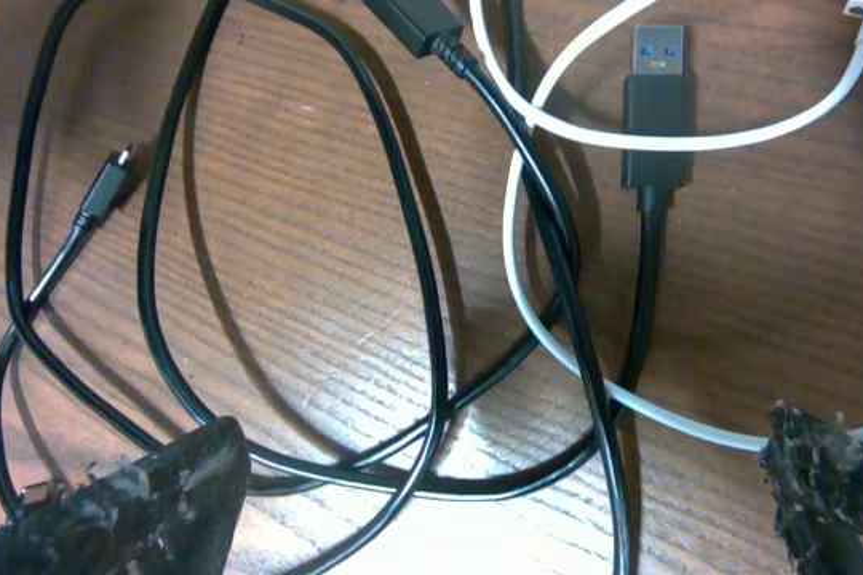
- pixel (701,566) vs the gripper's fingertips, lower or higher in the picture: Lower
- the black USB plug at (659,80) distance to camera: 127 millimetres
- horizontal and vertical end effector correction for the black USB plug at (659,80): Right by 39 millimetres, up by 64 millimetres
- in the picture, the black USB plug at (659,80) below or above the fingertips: Above
